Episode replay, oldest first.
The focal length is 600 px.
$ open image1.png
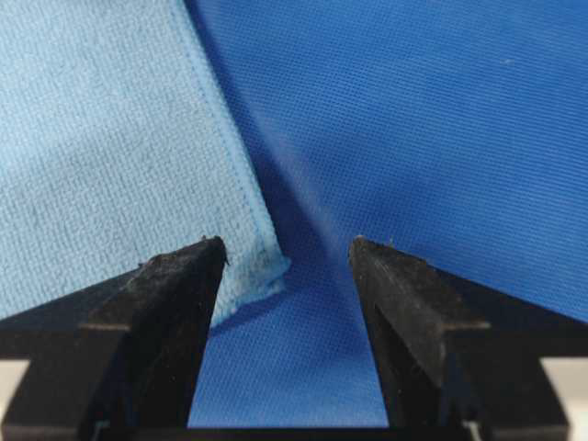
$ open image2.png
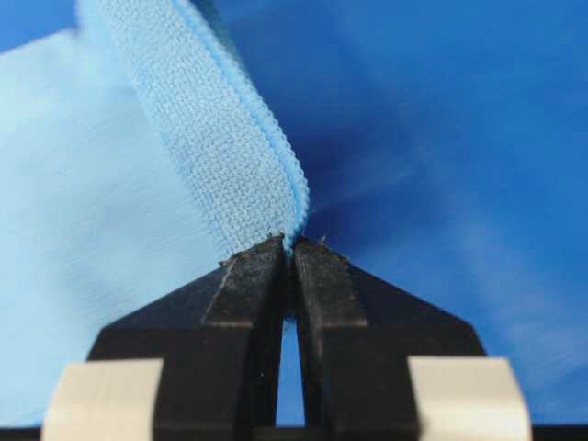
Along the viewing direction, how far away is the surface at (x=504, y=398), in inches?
Estimated at 2.8 inches.
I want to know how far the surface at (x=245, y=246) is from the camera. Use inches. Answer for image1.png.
That's 7.1 inches.
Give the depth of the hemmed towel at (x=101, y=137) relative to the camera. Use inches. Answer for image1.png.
Looks like 7.3 inches.
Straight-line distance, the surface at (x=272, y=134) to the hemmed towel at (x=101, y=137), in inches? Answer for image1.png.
approx 2.1 inches
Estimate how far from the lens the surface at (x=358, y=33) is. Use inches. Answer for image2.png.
Looks like 9.7 inches.
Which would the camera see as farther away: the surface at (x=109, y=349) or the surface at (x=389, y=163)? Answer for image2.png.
The farther one is the surface at (x=389, y=163).
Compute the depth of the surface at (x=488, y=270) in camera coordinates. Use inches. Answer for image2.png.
It's about 9.1 inches away.
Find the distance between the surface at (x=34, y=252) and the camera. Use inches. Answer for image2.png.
8.4 inches, roughly.
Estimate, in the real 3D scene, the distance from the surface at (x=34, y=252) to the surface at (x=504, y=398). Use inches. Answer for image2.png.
7.2 inches
